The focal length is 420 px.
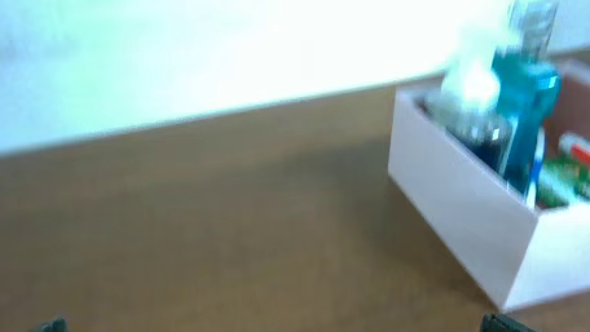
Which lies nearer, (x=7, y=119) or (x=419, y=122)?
(x=419, y=122)

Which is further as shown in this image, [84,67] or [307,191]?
[84,67]

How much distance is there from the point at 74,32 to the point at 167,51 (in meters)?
0.11

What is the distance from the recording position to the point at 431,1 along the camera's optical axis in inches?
24.59

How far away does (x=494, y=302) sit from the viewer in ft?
0.99

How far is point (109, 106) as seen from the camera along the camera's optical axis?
559 millimetres

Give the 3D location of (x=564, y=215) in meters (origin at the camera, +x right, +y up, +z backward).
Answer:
(0.159, -0.029, -0.250)

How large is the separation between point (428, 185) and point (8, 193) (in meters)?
0.46

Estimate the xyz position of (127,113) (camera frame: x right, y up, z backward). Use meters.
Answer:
(-0.228, 0.072, -0.569)

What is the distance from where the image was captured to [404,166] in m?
0.41

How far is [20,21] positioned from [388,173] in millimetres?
457

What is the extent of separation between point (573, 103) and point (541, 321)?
0.876ft

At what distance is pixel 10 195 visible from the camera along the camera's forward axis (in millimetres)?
463

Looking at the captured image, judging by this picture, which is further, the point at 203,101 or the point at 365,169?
the point at 203,101

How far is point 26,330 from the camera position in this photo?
30.7 cm

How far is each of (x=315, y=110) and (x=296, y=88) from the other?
5.9 cm

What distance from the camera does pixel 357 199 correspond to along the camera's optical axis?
0.41m

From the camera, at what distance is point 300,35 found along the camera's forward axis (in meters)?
0.59

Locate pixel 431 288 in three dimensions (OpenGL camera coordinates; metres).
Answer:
(0.104, -0.094, -0.317)

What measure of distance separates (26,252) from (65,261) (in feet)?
0.15

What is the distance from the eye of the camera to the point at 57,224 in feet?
1.36

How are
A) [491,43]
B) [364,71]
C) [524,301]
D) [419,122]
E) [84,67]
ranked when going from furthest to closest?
[364,71] > [84,67] > [419,122] > [491,43] > [524,301]

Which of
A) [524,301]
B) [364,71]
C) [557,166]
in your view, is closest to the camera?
[524,301]
